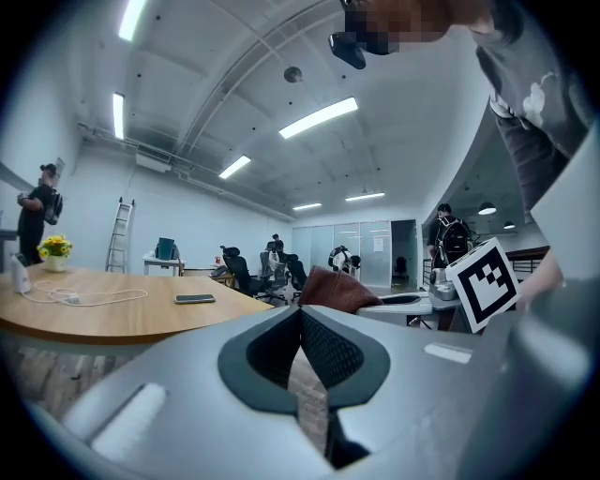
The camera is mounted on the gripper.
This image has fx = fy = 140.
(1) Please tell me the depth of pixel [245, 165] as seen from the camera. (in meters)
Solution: About 4.04 m
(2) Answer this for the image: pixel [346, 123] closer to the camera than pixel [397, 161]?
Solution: Yes
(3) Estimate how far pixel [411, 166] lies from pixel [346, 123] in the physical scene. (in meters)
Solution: About 2.62 m
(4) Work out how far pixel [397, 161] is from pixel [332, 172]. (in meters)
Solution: About 2.03 m
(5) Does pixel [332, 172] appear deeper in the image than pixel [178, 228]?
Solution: Yes
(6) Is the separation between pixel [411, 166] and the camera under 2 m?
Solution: No
